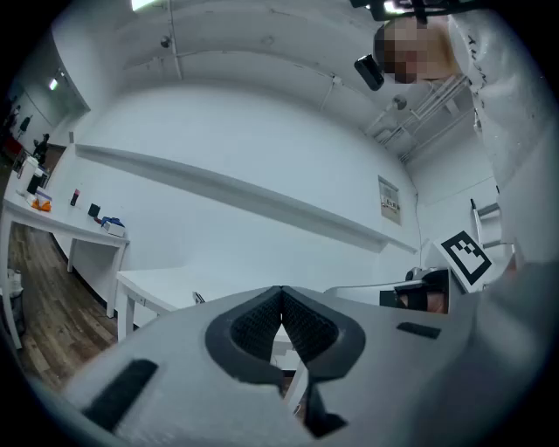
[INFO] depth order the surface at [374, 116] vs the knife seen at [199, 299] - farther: surface at [374, 116]
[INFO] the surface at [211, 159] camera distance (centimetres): 89.7
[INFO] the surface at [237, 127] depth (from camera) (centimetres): 104.0
